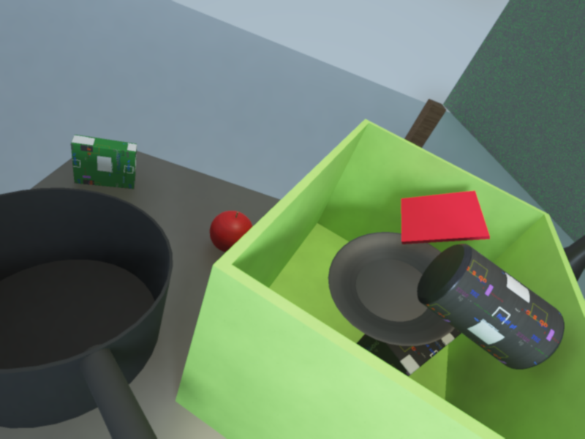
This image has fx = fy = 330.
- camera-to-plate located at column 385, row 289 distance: 41cm
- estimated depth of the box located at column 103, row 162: 51cm
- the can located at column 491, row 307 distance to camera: 29cm
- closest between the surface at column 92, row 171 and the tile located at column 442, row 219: The tile located at column 442, row 219
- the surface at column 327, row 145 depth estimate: 253cm
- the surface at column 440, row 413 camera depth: 19cm
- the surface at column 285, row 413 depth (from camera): 26cm
